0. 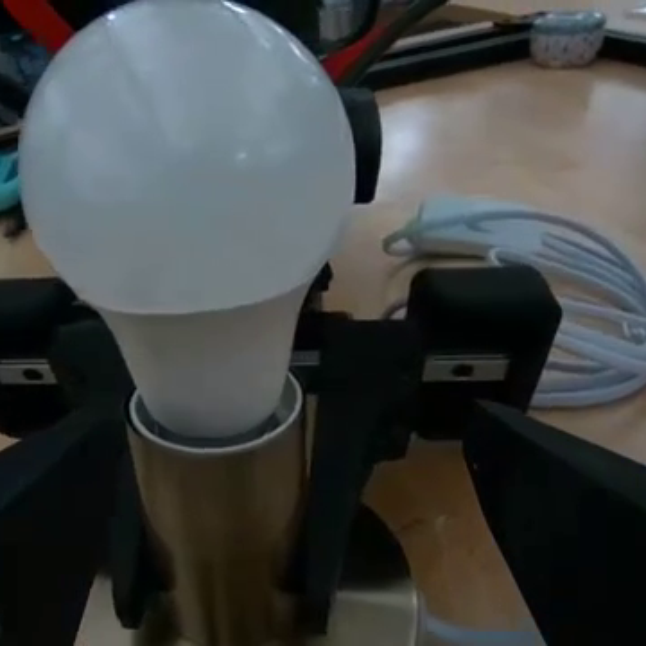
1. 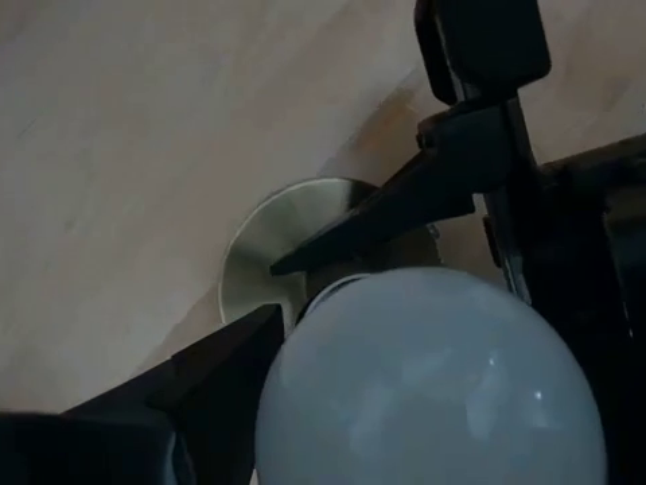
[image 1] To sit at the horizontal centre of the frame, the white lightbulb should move left.
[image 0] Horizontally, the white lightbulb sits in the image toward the left.
